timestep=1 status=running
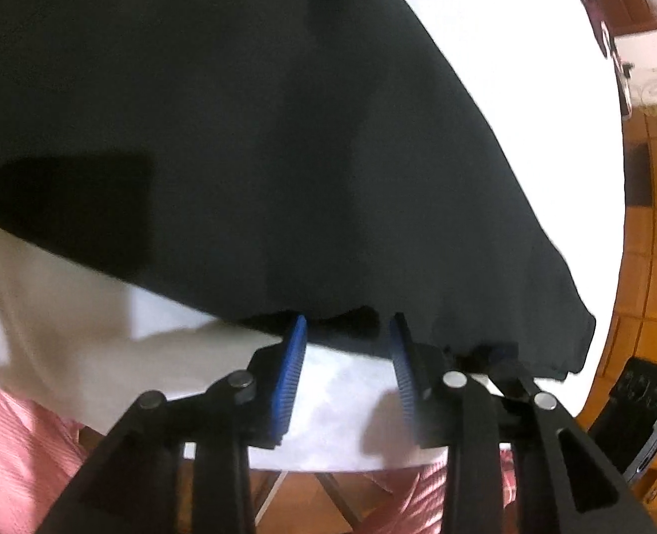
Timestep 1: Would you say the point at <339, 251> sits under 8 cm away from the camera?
no
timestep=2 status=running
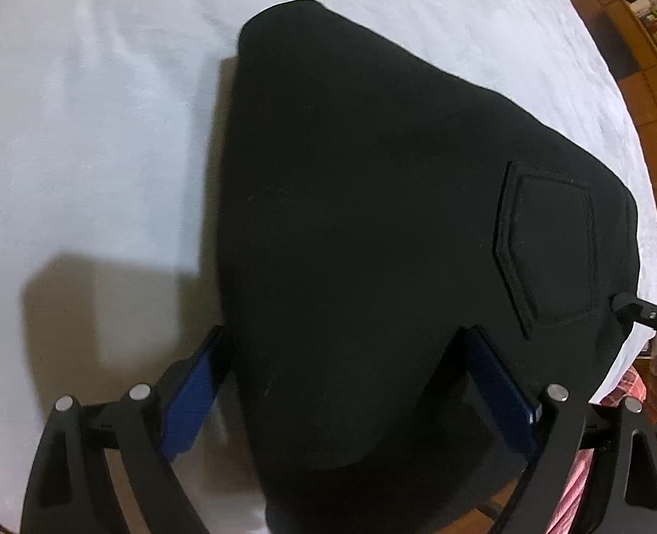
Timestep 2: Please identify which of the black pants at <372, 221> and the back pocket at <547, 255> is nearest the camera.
The black pants, it seems.
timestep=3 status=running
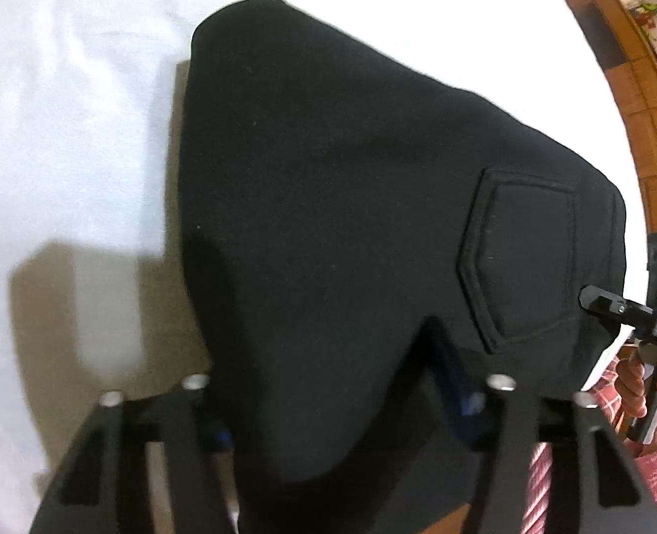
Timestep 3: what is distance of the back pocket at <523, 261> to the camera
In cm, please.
Depth: 13.7 cm.
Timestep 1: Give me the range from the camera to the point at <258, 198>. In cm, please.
That's 13.4 cm.
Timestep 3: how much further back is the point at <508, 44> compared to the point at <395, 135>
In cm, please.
About 9.0 cm.
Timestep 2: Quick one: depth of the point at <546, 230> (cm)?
Roughly 14.4 cm.
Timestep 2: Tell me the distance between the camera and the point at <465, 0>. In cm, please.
It's about 20.5 cm away.
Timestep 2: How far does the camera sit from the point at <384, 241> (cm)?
Depth: 11.8 cm.
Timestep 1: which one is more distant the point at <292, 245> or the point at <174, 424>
The point at <292, 245>, by depth.
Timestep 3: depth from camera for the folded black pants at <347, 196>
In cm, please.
10.7 cm.
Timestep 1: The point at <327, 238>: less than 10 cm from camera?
no
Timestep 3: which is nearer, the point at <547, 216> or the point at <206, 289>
The point at <206, 289>.
